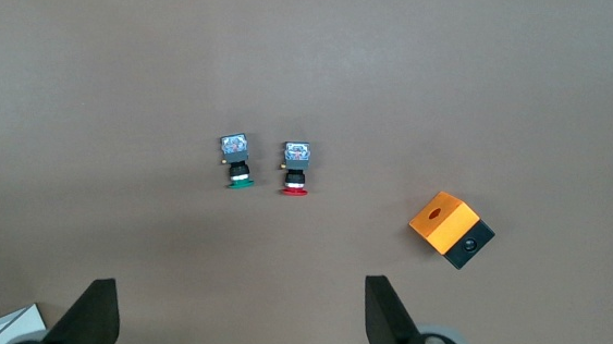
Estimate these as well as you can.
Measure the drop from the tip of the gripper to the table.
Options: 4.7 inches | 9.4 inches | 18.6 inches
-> 18.6 inches
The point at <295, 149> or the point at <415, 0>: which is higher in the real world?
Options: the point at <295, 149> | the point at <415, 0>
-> the point at <295, 149>
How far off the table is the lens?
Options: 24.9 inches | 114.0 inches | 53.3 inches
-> 24.9 inches
